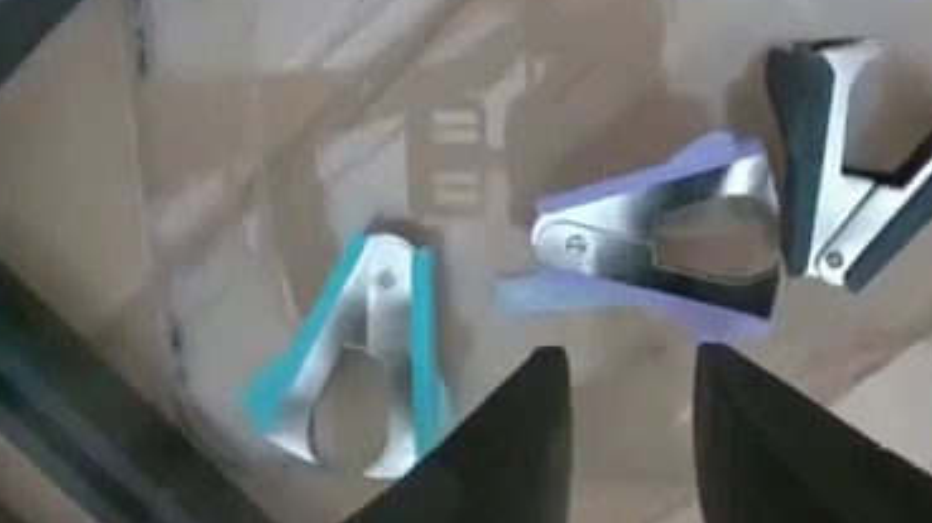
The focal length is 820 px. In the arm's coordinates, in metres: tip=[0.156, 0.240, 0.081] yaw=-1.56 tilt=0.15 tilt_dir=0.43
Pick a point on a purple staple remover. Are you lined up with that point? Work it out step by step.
Purple staple remover: at (602, 271)
Where the gripper would land: (626, 244)
Gap right in the image ≈ -0.006 m
Gap up in the image ≈ -0.007 m
Image right, in the arm's axes = (cos(yaw), sin(yaw)) = (cos(-1.56), sin(-1.56)) = (0.011, -1.000)
Image up, in the arm's axes = (-sin(yaw), cos(yaw)) = (1.000, 0.011)
Move = gap right × image right + gap up × image up = -0.006 × (0.011, -1.000) + (-0.007) × (1.000, 0.011) = (-0.007, 0.006) m
Goal = tip + move = (0.156, 0.240) + (-0.007, 0.006) = (0.149, 0.246) m
Distance to move = √((-0.007)² + 0.006²) = 0.009 m
Lined up (within 0.02 m)? 0.009 < 0.02, so yes
